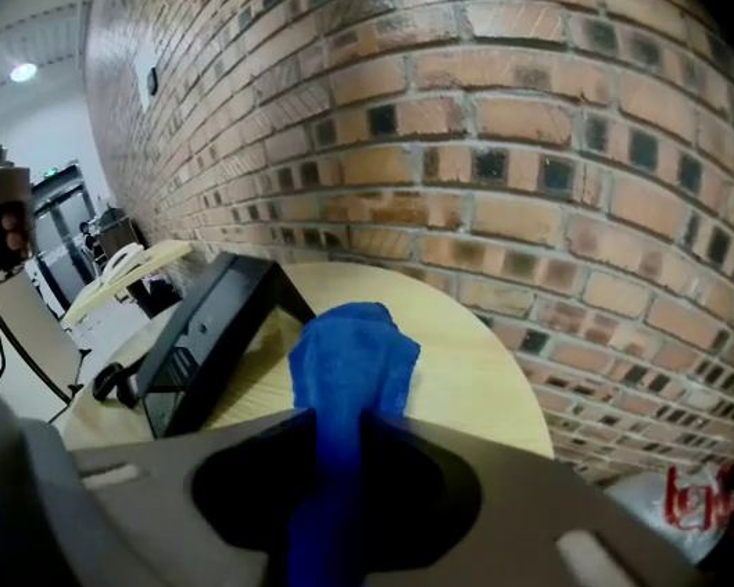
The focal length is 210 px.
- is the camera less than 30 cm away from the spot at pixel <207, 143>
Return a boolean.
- false
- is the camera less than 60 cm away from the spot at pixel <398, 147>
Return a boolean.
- true
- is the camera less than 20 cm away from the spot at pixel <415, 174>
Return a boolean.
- false
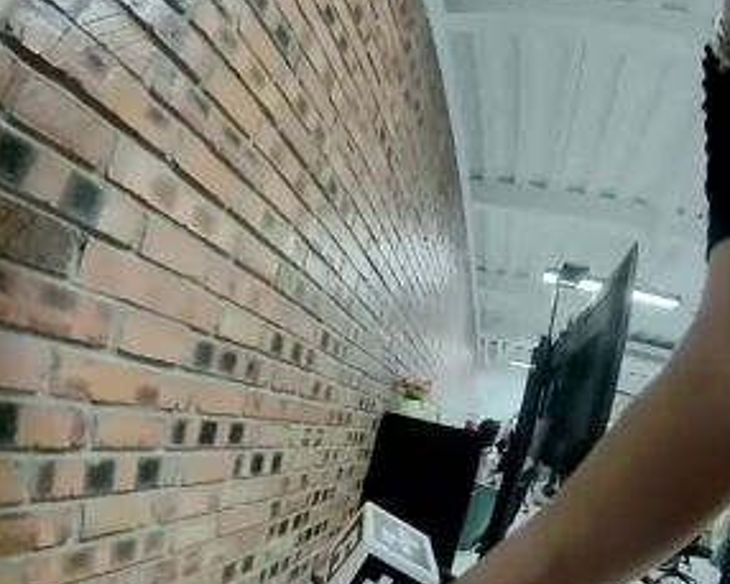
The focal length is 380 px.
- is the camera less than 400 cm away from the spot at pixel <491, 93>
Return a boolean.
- true
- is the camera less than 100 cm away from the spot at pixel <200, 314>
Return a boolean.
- true
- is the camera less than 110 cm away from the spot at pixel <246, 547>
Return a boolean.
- true
